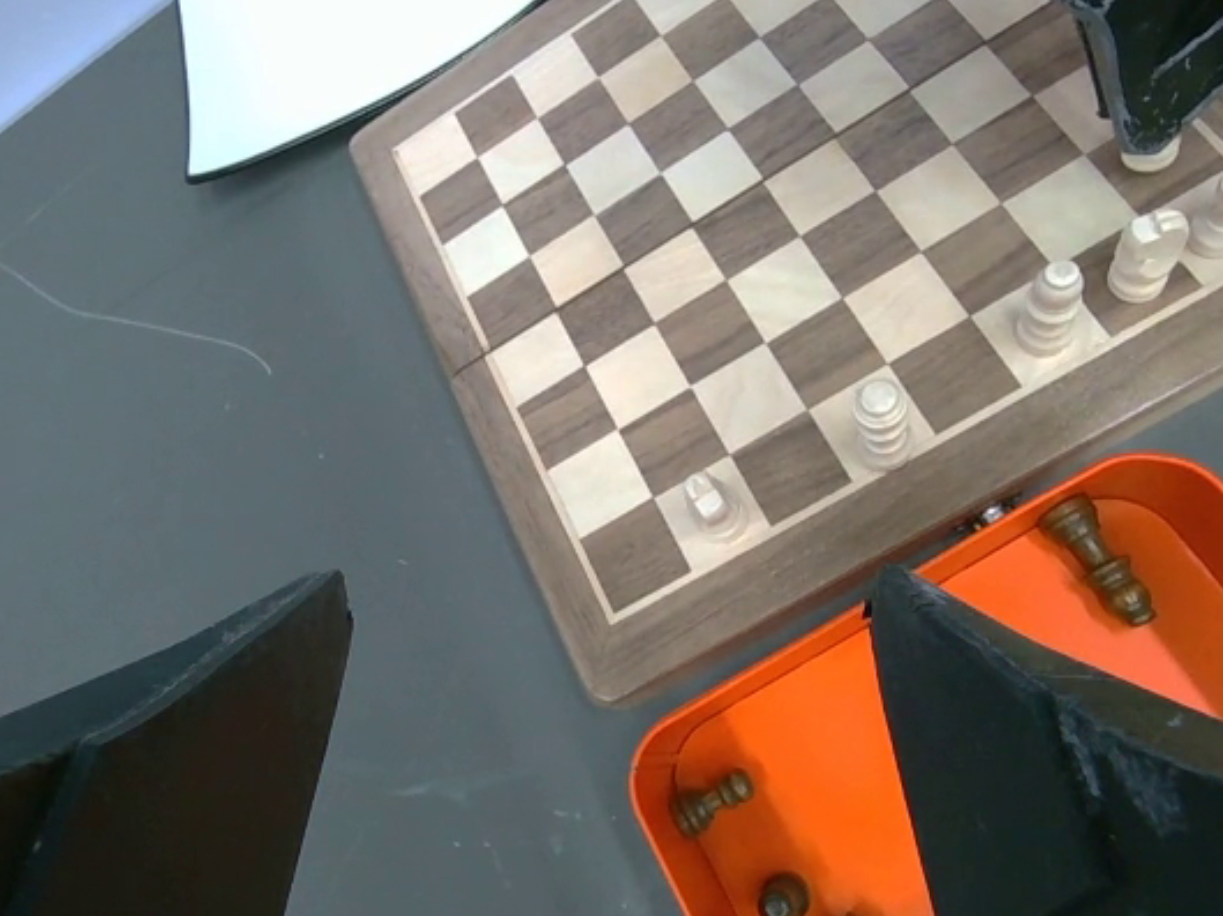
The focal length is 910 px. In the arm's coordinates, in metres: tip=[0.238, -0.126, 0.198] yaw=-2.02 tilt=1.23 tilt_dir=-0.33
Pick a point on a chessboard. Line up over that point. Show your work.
Chessboard: at (768, 174)
Where the gripper would land: (752, 684)
Error right in the image ≈ 0.014 m
Error up in the image ≈ 0.190 m
Image right, in the arm's axes = (cos(yaw), sin(yaw)) = (cos(-2.02), sin(-2.02)) = (-0.434, -0.901)
Image up, in the arm's axes = (-sin(yaw), cos(yaw)) = (0.901, -0.434)
Move = error right · image right + error up · image up = 0.014 · (-0.434, -0.901) + 0.190 · (0.901, -0.434) = (0.165, -0.095) m
Goal = tip + move = (0.238, -0.126) + (0.165, -0.095) = (0.403, -0.221) m
Length of the move = √(0.165² + (-0.095)²) = 0.190 m
Lined up to begin with (within 0.02 m)? 0.190 ≥ 0.02, so no
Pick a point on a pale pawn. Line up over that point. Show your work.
Pale pawn: at (1150, 246)
Where the gripper would land: (752, 684)
Error right in the image ≈ 0.123 m
Error up in the image ≈ 0.116 m
Image right, in the arm's axes = (cos(yaw), sin(yaw)) = (cos(-2.02), sin(-2.02)) = (-0.434, -0.901)
Image up, in the arm's axes = (-sin(yaw), cos(yaw)) = (0.901, -0.434)
Move = error right · image right + error up · image up = 0.123 · (-0.434, -0.901) + 0.116 · (0.901, -0.434) = (0.051, -0.161) m
Goal = tip + move = (0.238, -0.126) + (0.051, -0.161) = (0.289, -0.287) m
Length of the move = √(0.051² + (-0.161)²) = 0.169 m
Lined up to begin with (within 0.02 m)? 0.169 ≥ 0.02, so no
